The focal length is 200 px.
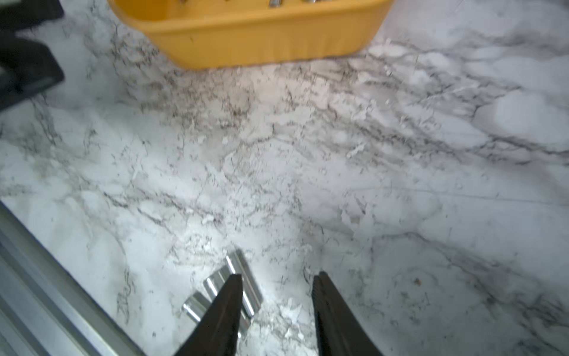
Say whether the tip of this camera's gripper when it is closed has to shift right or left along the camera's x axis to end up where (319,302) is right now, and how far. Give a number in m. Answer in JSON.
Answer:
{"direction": "right", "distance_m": 0.018}

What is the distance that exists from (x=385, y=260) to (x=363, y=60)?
178mm

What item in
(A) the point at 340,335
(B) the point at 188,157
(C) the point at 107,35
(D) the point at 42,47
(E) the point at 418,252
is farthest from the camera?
(C) the point at 107,35

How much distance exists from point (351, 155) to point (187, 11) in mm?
237

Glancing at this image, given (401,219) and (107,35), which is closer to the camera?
(401,219)

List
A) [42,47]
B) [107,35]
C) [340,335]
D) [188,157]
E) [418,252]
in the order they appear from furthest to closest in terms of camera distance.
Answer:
[107,35], [188,157], [418,252], [42,47], [340,335]

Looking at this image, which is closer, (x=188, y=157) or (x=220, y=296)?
(x=220, y=296)

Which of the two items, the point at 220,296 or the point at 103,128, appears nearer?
the point at 220,296

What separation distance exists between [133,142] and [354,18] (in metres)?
0.232

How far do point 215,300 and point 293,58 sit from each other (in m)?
0.192

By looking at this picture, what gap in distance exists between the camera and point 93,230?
194 mm

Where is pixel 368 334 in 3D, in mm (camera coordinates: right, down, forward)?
(72, 119, 156)

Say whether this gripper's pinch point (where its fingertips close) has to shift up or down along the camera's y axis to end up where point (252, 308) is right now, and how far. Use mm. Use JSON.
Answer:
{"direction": "down", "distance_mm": 55}

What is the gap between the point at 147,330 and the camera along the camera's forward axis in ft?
0.561

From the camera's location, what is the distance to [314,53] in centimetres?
18.8

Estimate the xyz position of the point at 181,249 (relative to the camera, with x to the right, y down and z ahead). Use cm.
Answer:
(-8.7, 6.6, 18.2)

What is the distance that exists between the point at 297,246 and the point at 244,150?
0.097 m

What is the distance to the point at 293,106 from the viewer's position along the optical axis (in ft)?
0.655

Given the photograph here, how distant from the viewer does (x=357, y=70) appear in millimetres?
200

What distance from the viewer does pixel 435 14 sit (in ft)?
0.671

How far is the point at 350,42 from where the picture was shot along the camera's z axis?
176mm

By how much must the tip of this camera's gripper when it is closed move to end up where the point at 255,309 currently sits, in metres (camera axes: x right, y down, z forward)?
(-0.019, 0.056, 0.071)

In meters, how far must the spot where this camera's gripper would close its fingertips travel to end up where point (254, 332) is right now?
0.101

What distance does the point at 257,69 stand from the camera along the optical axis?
0.211 m

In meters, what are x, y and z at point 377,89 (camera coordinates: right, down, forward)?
(0.099, -0.076, 0.195)

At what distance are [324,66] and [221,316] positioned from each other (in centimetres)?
21.2

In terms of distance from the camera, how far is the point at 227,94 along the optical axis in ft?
0.686
